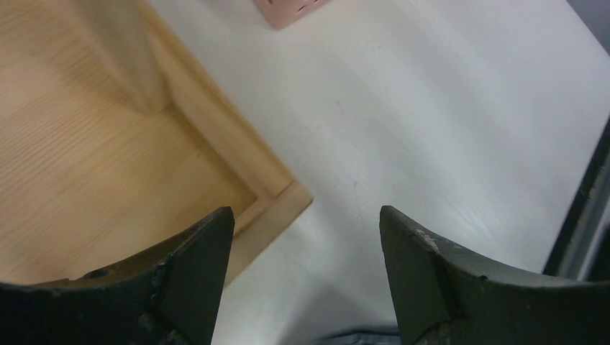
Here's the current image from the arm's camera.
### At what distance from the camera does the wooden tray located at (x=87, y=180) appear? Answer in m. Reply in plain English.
Maybe 0.168 metres.

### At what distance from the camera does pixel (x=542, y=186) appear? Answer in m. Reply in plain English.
Maybe 0.287 metres.

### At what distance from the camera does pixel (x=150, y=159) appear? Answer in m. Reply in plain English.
Maybe 0.177 metres.

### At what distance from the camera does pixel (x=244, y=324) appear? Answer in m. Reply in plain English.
Maybe 0.192 metres.

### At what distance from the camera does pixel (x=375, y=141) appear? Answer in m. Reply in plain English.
Maybe 0.231 metres.

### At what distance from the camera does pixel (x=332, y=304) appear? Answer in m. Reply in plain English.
Maybe 0.212 metres.

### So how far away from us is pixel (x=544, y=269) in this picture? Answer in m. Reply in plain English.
About 0.281 metres.

